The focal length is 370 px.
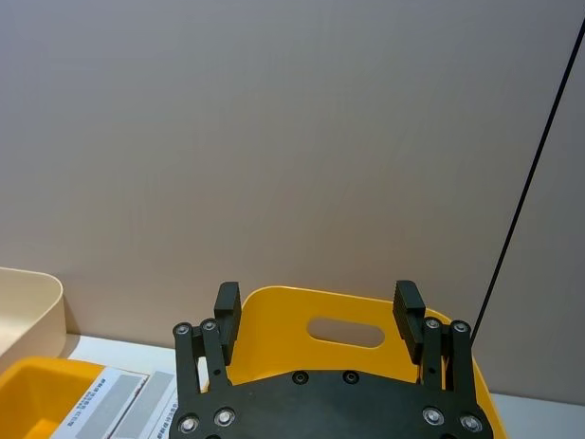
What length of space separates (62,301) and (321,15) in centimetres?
38.1

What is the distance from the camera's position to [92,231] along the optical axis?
0.395 m

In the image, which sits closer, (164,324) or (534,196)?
(534,196)

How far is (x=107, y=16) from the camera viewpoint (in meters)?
0.305

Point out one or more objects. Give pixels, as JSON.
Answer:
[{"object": "black cable", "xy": [530, 178]}]

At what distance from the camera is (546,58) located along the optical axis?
0.280 metres

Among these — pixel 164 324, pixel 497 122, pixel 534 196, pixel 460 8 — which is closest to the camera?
pixel 460 8

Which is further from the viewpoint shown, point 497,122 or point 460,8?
point 497,122

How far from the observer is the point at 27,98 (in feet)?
1.124

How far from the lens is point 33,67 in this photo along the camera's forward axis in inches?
13.00

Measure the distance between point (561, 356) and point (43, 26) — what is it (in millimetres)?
591

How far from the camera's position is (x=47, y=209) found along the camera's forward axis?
1.279 ft

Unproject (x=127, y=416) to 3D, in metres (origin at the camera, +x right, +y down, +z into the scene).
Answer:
(-0.110, 0.131, 0.247)

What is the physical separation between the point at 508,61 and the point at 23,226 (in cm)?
49.2

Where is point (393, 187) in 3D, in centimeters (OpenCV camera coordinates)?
(9.1, -2.9, 33.7)

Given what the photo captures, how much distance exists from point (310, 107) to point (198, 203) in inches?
5.61

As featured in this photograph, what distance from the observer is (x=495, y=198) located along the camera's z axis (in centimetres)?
32.9

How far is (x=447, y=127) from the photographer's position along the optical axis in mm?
310
